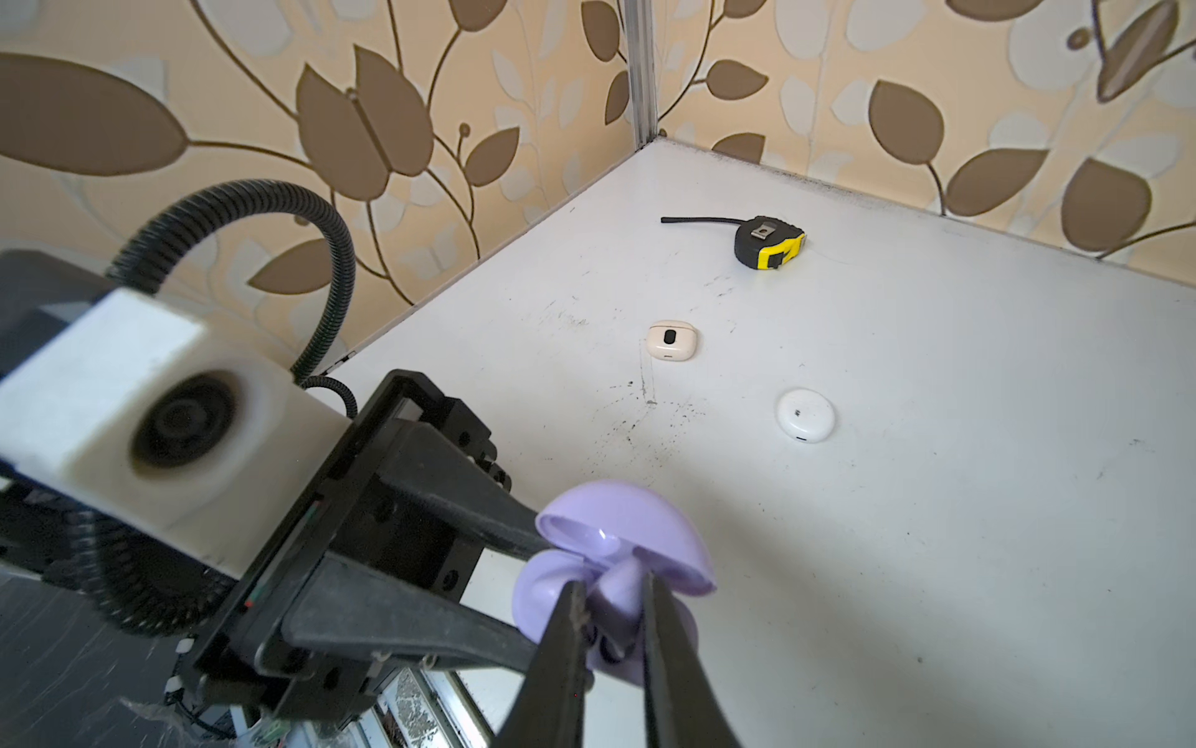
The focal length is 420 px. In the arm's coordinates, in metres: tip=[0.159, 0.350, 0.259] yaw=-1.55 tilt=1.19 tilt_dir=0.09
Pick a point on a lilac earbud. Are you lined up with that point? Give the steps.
Lilac earbud: pixel (620, 533)
Where the gripper would land if it went straight down: (610, 605)
Offset right in the image: about 0.003 m
Offset up in the image: about 0.013 m
Image right, in the arm's axes = (cos(yaw), sin(yaw)) = (cos(-1.55), sin(-1.55)) = (0.021, -1.000)
Image up, in the arm's axes = (-sin(yaw), cos(yaw)) = (1.000, 0.021)
Move = offset right * image right + offset up * image up = 0.003 * (0.021, -1.000) + 0.013 * (1.000, 0.021) = (0.013, -0.003) m
New position = tip + move = (0.159, 0.350) + (0.013, -0.003) = (0.172, 0.347) m
Distance to move = sqrt(0.013^2 + (-0.003)^2) = 0.013 m
Lined up (within 0.02 m)? 0.013 < 0.02, so yes
